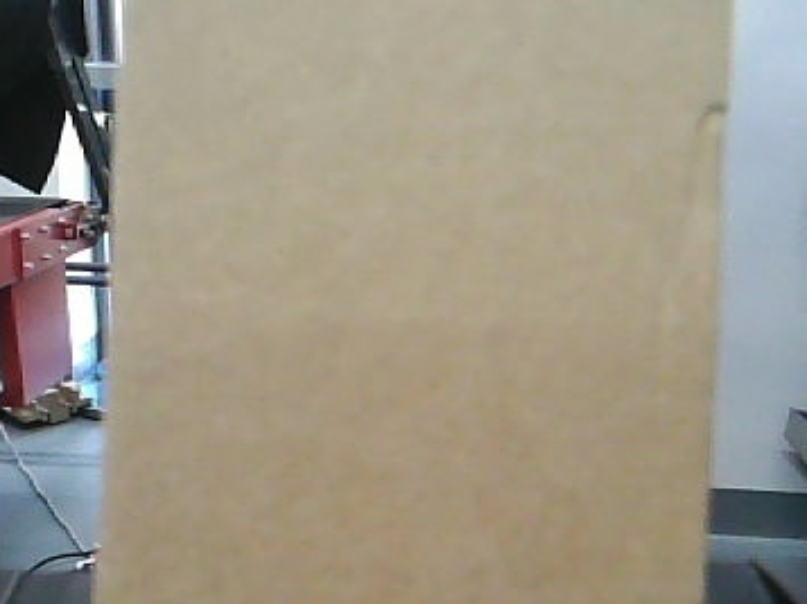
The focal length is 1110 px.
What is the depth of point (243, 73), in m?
0.079
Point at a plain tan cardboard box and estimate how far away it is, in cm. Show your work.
Location: (408, 374)
Endpoints: (111, 355), (712, 385)
Size in pixels = √((712 - 111)² + (385 - 355)²) = 602 px
Actual size ≈ 4.3 cm
Distance from the camera = focal length · actual size / size in pixels = 1110 · 4.3 / 602 = 7.9 cm
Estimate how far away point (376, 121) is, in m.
0.078
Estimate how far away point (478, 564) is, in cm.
7.9
